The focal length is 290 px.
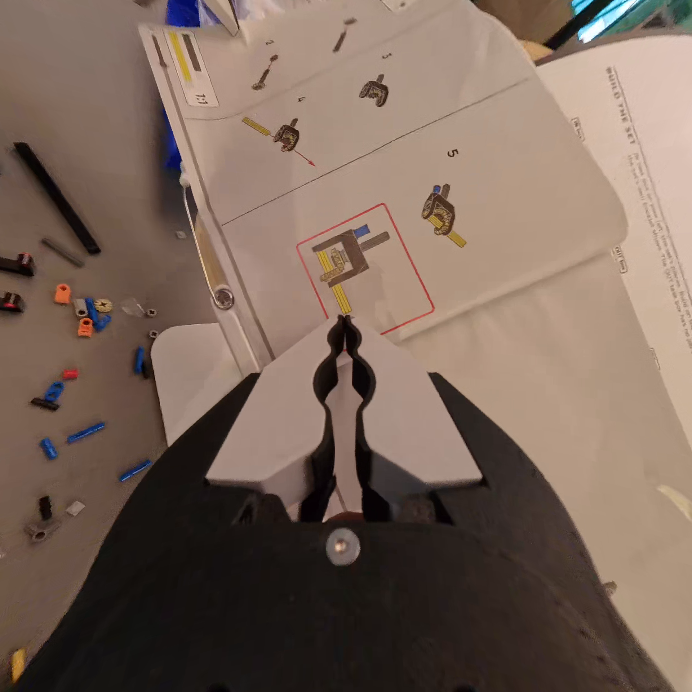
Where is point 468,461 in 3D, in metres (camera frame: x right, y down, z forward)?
(0.029, 0.027, 0.068)

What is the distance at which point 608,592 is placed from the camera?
0.16 meters

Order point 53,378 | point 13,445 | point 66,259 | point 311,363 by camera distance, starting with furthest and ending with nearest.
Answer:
point 66,259 → point 53,378 → point 13,445 → point 311,363

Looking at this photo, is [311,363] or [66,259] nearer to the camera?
[311,363]

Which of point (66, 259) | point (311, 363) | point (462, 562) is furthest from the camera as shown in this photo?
point (66, 259)

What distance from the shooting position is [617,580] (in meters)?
0.16

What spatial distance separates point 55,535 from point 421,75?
39.9cm

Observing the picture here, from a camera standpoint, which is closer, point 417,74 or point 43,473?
point 417,74

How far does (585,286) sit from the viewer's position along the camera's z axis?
15.4 centimetres

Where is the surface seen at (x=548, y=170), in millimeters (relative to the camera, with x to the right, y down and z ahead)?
(103, -89, 148)

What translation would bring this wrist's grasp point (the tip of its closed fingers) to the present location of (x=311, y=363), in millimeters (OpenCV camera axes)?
(-12, 21, -54)

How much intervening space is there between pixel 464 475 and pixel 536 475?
1.6cm

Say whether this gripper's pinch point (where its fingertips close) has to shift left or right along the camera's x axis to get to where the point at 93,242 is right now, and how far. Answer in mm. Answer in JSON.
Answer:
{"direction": "left", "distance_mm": 230}

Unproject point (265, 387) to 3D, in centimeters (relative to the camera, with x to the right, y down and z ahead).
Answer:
(-2.4, 1.3, 8.8)

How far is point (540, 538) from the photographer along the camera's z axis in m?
0.05

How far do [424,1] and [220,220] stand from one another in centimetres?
18.8

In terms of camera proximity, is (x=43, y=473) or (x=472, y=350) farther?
(x=43, y=473)

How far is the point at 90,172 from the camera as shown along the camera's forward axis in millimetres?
282

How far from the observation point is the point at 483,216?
152 mm

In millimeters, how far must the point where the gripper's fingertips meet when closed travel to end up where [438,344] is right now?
52

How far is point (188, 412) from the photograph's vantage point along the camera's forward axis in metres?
0.29

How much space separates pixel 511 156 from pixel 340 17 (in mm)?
152

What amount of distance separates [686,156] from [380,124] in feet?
0.60

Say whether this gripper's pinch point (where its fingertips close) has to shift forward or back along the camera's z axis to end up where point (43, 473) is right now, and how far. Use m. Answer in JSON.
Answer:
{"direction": "forward", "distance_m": 0.069}

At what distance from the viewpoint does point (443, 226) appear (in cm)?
15.3

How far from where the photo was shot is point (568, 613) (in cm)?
4.3

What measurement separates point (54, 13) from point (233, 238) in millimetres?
383
